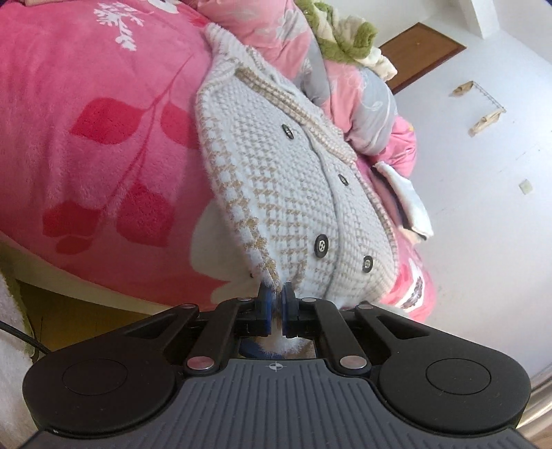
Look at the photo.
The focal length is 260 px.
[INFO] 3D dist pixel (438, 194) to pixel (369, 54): 1.227 metres.
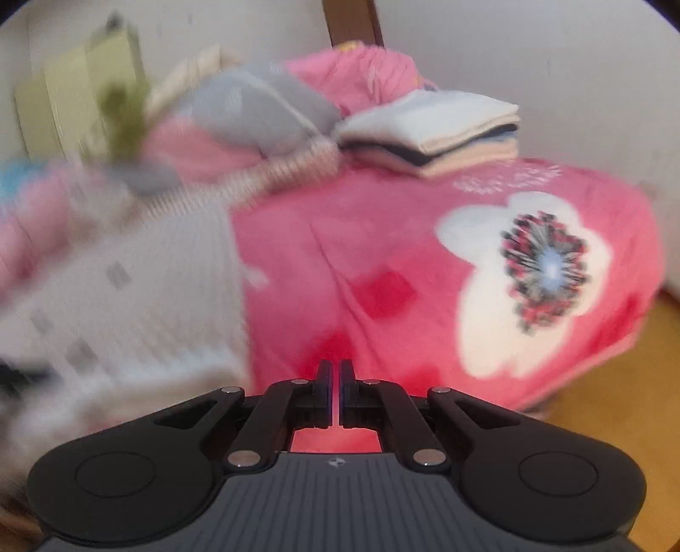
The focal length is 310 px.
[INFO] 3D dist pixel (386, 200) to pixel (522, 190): 0.184 metres.
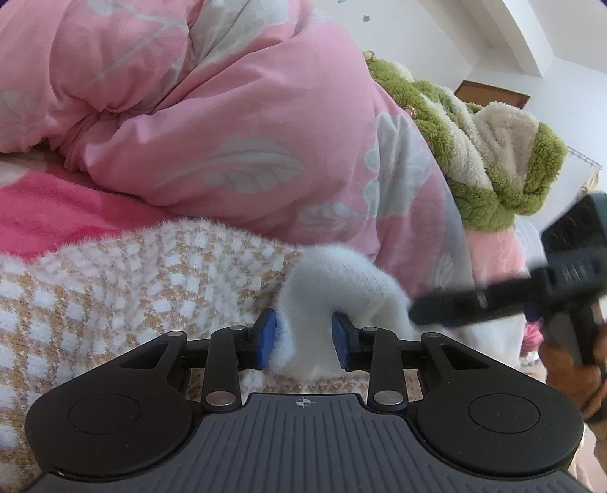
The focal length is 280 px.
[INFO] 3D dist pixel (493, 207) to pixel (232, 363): 0.328 metres.
